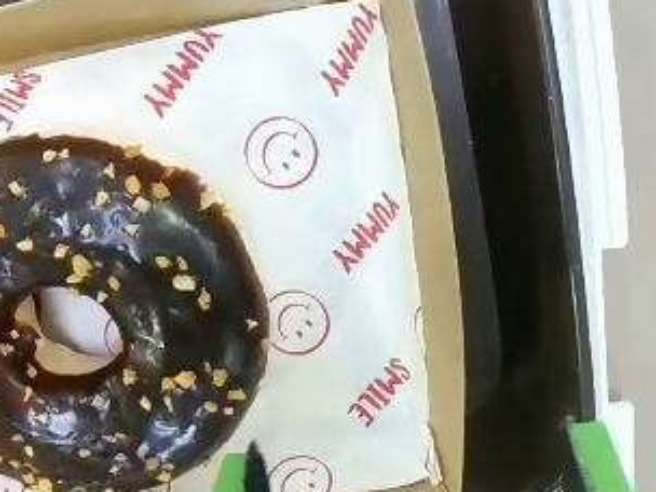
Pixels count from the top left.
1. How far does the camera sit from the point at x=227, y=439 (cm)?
About 16.8 centimetres
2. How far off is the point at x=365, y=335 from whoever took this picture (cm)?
About 17.2 centimetres
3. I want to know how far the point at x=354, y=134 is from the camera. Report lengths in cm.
About 16.1 centimetres
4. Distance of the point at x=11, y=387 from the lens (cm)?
About 16.0 centimetres
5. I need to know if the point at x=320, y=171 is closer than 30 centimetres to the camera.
Yes
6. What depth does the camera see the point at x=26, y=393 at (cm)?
About 16.1 centimetres
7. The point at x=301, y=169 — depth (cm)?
About 16.0 centimetres
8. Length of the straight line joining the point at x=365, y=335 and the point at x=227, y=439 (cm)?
About 3.8 centimetres
